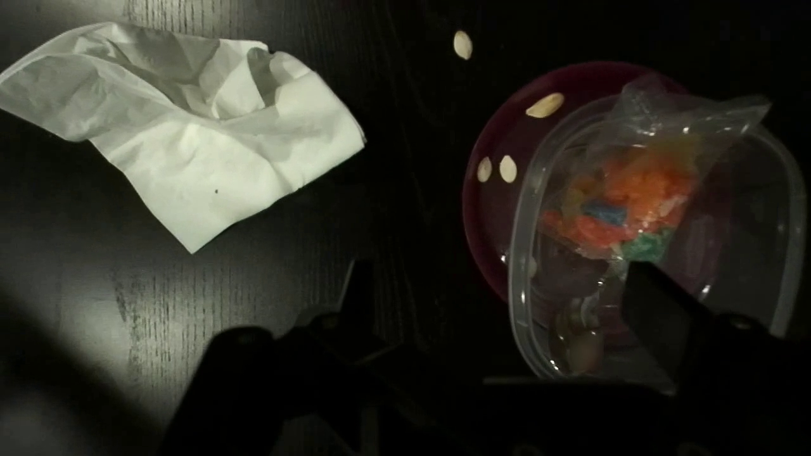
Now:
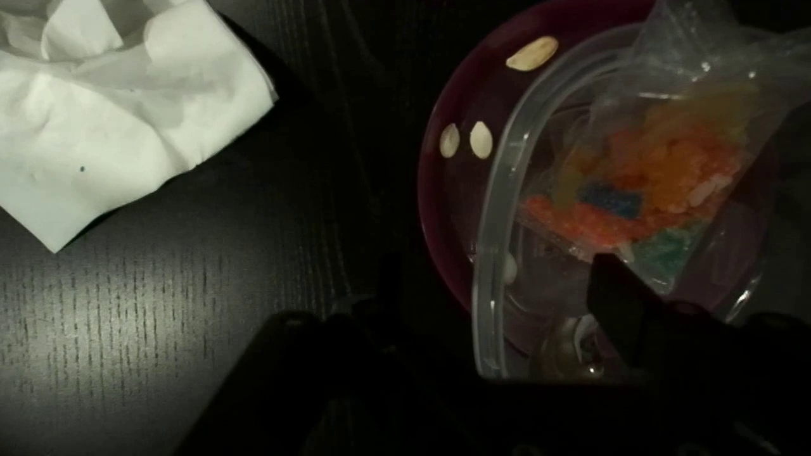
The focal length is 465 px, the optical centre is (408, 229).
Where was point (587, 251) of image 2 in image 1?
[589, 251]
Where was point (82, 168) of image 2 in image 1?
[216, 191]
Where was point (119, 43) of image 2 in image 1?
[262, 106]
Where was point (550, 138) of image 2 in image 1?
[560, 169]
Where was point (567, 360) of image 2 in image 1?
[575, 326]
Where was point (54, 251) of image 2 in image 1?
[192, 252]
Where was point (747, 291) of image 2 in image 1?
[712, 282]
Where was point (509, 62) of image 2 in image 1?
[528, 111]
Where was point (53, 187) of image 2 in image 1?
[195, 205]
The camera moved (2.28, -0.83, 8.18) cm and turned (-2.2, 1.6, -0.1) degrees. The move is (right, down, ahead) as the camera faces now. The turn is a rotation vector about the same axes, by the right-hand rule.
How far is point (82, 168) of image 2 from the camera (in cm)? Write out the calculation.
Match in image 1: (216, 191)
Lens distortion: small
Corrected for the turn = (216, 191) rotated by (2.2, -1.6, 0.1) degrees = (200, 172)
Disparity in x = 200 − 82 = 118 px
Pixels from centre = 200 − 408 = -208 px
Depth = (focal length × move right − pixels from centre × move ahead) ÷ disparity = (465 × 2.28 − (-208) × 8.18) ÷ 118 = (1060.2 − (-1701.44)) ÷ 118 = 2761.64 ÷ 118 = 23.4 cm
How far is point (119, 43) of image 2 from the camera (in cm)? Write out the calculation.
Match in image 1: (262, 106)
Lens distortion: small
Corrected for the turn = (262, 106) rotated by (2.2, -1.6, 0.1) degrees = (246, 85)
Disparity in x = 246 − 119 = 127 px
Pixels from centre = 246 − 408 = -162 px
Depth = (focal length × move right − pixels from centre × move ahead) ÷ disparity = (465 × 2.28 − (-162) × 8.18) ÷ 127 = (1060.2 − (-1325.16)) ÷ 127 = 2385.36 ÷ 127 = 18.8 cm
